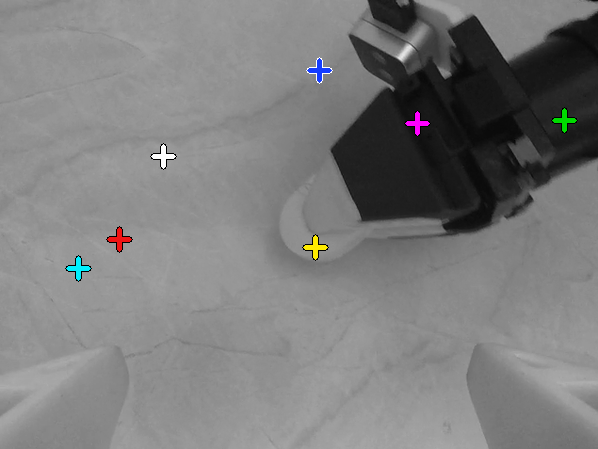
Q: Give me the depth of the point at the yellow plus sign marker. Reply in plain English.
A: The estimated depth of the point at the yellow plus sign marker from the camera is 7.8 in.
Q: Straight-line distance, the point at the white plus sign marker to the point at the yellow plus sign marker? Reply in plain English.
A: Measured point to point, the point at the white plus sign marker and the point at the yellow plus sign marker are 4.2 in apart.
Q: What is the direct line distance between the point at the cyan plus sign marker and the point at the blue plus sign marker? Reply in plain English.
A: As the crow flies, the point at the cyan plus sign marker to the point at the blue plus sign marker is 8.0 in.
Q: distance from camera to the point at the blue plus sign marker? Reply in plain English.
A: The camera sees the point at the blue plus sign marker at a depth of 10.5 in.
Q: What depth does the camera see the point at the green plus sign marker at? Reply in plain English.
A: Relative to the camera, the point at the green plus sign marker sits at a depth of 5.5 in.
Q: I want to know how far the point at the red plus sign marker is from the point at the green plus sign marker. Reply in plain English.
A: As the crow flies, the point at the red plus sign marker to the point at the green plus sign marker is 8.4 in.
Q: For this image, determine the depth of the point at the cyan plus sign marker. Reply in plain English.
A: From the viewpoint of this photo, the point at the cyan plus sign marker is 7.5 in away.
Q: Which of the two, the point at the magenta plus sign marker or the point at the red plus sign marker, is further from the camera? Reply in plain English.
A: Checking the point at the magenta plus sign marker against the point at the red plus sign marker, the farther from the camera turns out to be the point at the red plus sign marker.
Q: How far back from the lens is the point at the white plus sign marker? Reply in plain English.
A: From where the picture was taken, the point at the white plus sign marker is about 8.7 in away.
